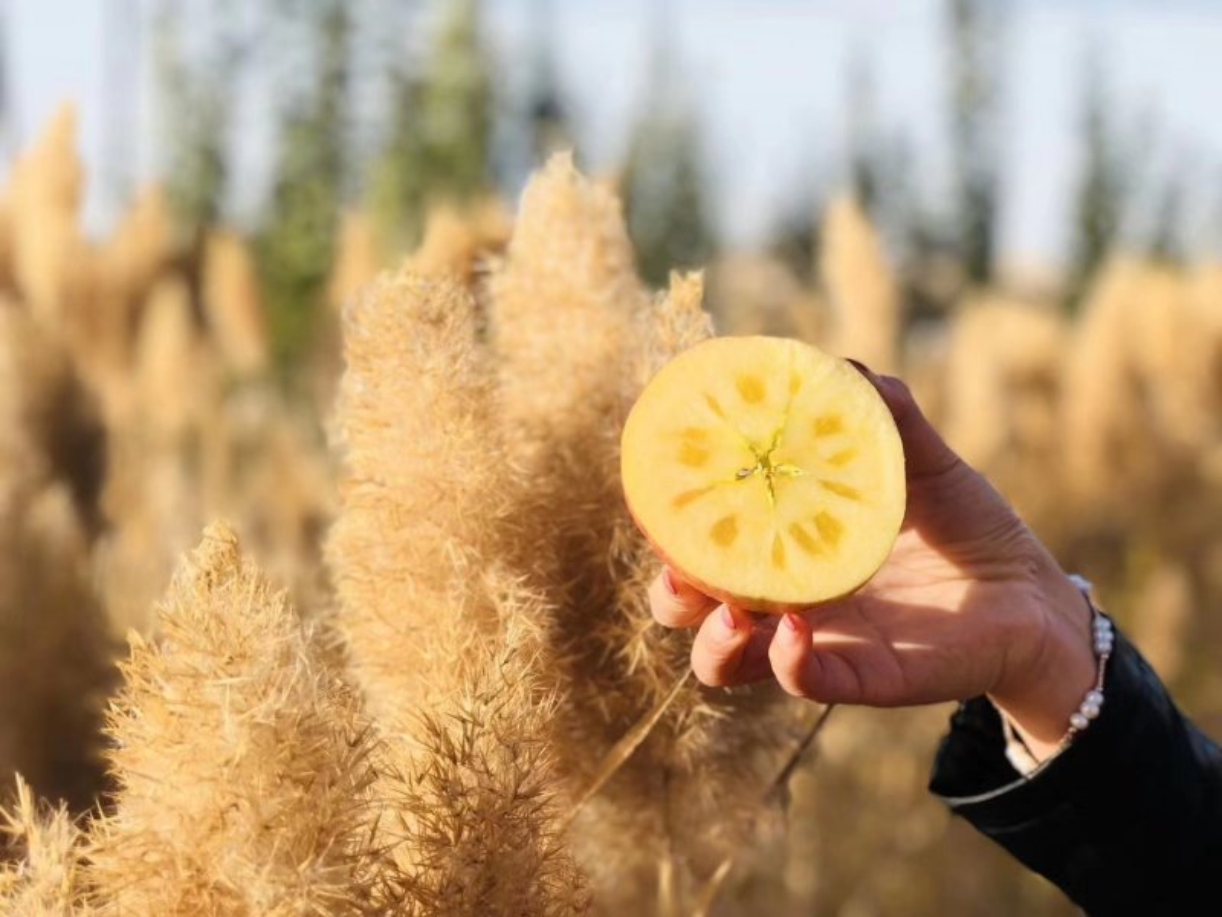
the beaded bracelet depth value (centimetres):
71.5
